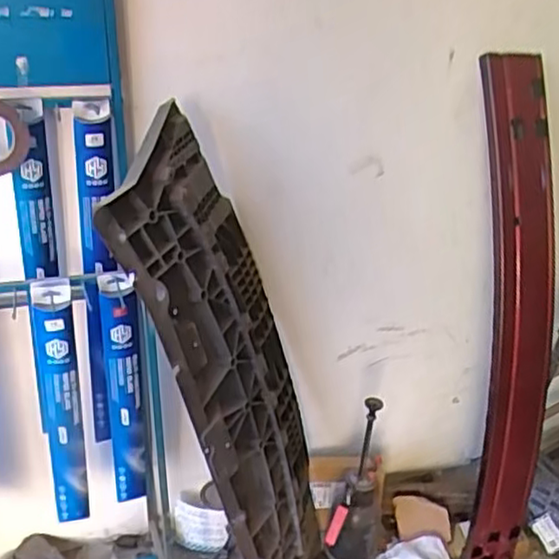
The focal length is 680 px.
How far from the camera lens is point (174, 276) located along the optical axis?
1.148 m

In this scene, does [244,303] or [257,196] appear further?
[257,196]

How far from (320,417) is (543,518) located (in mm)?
637

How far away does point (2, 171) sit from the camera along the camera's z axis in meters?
1.073

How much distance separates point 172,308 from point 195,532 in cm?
74.8

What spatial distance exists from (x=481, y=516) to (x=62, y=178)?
1.170 metres

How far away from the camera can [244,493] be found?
1378 mm

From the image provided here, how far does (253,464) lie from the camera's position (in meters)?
1.389

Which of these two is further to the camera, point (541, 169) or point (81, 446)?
point (541, 169)

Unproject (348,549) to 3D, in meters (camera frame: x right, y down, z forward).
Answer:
(0.164, 0.637, 1.606)

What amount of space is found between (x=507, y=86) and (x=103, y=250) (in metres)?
0.860

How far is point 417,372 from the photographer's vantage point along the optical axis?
1750 mm

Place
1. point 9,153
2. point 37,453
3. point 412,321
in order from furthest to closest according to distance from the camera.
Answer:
point 412,321, point 37,453, point 9,153

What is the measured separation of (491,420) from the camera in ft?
4.888

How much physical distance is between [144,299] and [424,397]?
0.960m

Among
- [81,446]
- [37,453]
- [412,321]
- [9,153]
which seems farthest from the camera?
[412,321]

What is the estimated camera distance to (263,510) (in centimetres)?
142.5

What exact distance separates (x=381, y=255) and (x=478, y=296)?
305 mm

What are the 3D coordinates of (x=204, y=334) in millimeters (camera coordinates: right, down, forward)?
(-135, 99, 1236)

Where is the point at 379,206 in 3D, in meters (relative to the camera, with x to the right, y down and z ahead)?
(0.220, -0.160, 1.511)

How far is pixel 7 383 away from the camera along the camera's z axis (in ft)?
4.451

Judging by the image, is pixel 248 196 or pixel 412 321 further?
pixel 412 321

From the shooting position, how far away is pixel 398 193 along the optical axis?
1.495 metres
